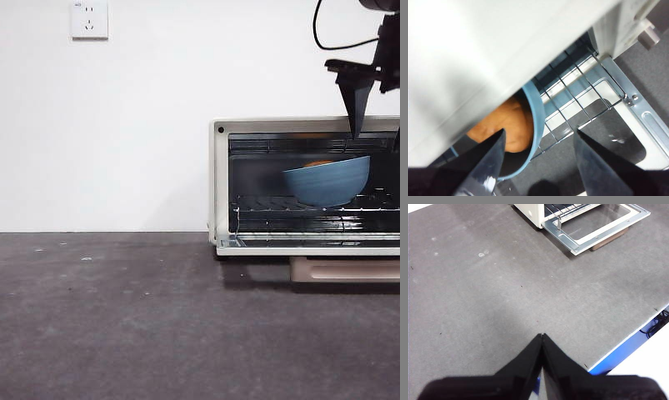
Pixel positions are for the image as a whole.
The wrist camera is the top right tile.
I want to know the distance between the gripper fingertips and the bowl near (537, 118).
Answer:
20 mm
